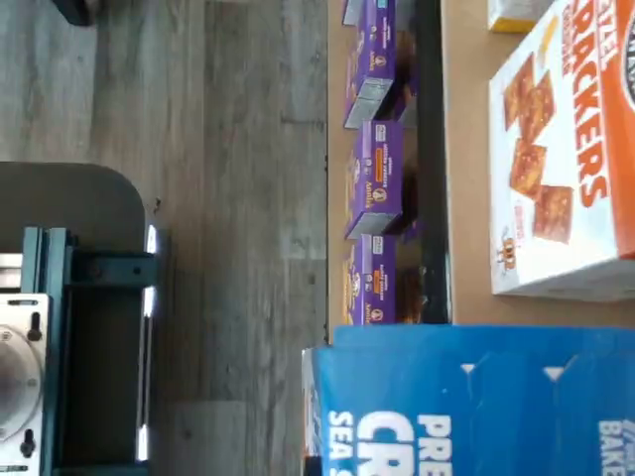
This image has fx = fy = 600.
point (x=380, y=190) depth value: 84.1 centimetres.
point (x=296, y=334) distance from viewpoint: 105.6 centimetres.
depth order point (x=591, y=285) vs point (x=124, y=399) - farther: Point (x=124, y=399).
